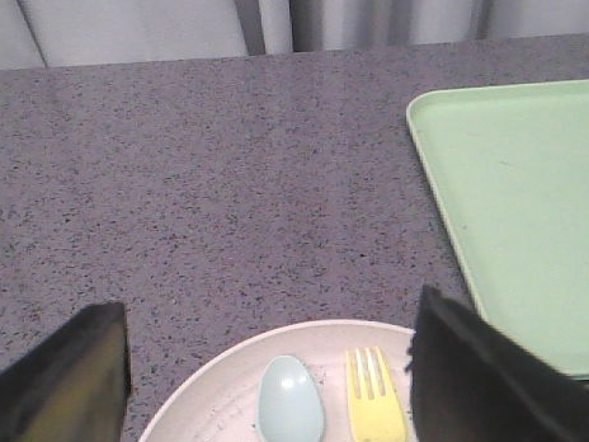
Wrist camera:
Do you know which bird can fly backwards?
The hummingbird

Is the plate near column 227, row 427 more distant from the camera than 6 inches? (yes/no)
yes

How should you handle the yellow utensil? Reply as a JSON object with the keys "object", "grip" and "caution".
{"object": "yellow fork", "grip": "close gently across its narrow width", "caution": "avoid bending the tines or knocking the spoon beside it"}

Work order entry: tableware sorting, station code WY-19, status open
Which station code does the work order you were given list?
WY-19

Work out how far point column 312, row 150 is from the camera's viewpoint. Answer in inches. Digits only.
18.9

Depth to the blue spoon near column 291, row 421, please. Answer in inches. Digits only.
12.1

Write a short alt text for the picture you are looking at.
A spoon and a fork rest on a pale round plate, near a green tray on a dark speckled surface.

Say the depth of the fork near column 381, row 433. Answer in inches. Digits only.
12.0

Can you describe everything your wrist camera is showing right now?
I see a dark, speckled surface with a pale pink round plate at the bottom, holding the ends of a light blue spoon and a yellow fork. A light green tray with rounded corners sits to the right. Two dark, blurry shapes at the lower left and right look like the fingers of my gripper.

